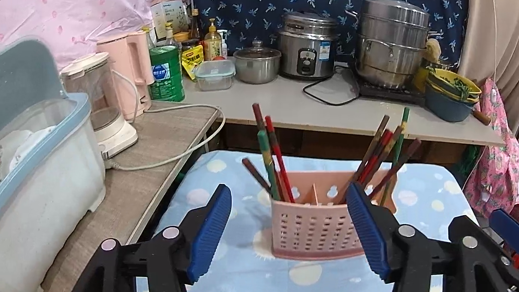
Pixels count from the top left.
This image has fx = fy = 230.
versus the pink perforated utensil holder seen at x=316, y=228, the pink kettle seen at x=130, y=69 in camera depth: farther
The photo shows the blender seen at x=99, y=107, relative to the steel steamer seen at x=391, y=44, on the left.
For horizontal centring in the image, the pink kettle seen at x=130, y=69 has to move to the right.
To reach the rice cooker seen at x=309, y=48, the pink kettle seen at x=130, y=69 would have to move horizontally in the image, toward the right.
